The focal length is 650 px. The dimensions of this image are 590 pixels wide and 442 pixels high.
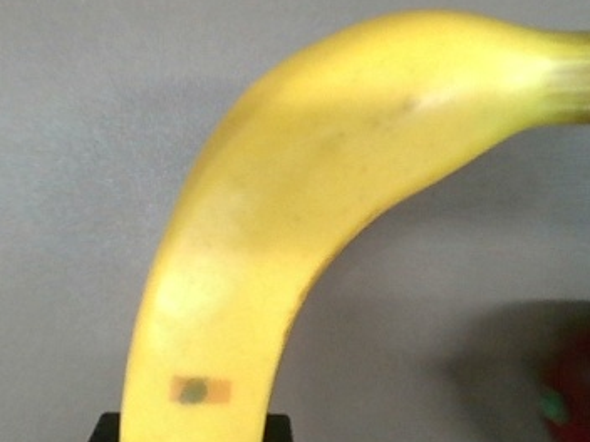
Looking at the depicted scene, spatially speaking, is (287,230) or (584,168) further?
(584,168)

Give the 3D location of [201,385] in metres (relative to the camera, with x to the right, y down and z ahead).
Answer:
(-0.019, 0.034, 0.134)

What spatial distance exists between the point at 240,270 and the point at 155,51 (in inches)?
4.75

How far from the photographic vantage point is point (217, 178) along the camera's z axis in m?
0.13

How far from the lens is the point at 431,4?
0.715ft

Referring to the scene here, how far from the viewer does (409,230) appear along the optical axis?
0.22 meters

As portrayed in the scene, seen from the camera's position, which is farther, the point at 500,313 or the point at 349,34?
the point at 500,313

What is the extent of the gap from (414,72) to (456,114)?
1.1 cm

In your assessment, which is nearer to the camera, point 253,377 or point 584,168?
point 253,377

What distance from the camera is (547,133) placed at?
22.0cm

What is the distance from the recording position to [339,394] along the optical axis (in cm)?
22.9

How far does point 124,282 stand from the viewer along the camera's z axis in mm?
228

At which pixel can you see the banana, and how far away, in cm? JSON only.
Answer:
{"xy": [329, 154], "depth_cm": 12.3}

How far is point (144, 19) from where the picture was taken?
8.67 inches

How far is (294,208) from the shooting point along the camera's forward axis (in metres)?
0.13

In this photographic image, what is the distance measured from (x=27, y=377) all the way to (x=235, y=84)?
131 millimetres

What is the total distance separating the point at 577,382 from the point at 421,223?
6.7cm

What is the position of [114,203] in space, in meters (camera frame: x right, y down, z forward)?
(-0.064, -0.006, 0.225)
